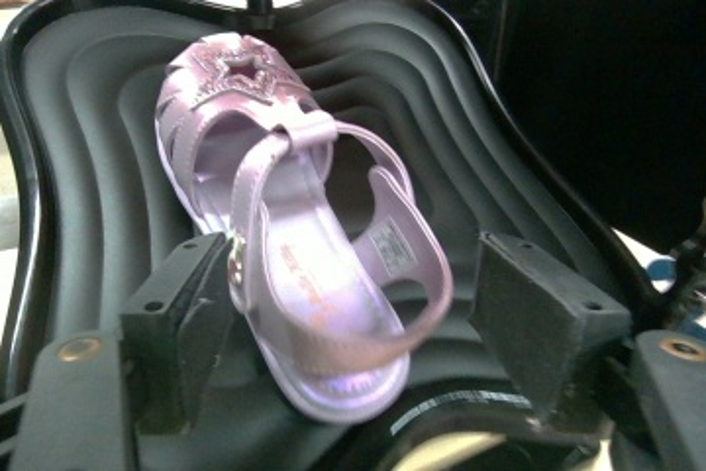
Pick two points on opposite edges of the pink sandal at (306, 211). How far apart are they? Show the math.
True span: about 16.8 cm
Edges: (214, 35), (400, 389)
Span in the image = sqrt((400 - 214)^2 + (389 - 35)^2) = 400 px
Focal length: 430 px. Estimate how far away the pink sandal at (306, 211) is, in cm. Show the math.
Depth = focal length * true span / span in the image = 430 * 16.8 / 400 = 18.1 cm
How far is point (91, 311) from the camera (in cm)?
16.5
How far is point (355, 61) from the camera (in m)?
0.272
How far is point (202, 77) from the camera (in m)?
0.177
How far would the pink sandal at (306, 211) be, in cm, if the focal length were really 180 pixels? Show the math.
Depth = focal length * true span / span in the image = 180 * 16.8 / 400 = 7.6 cm
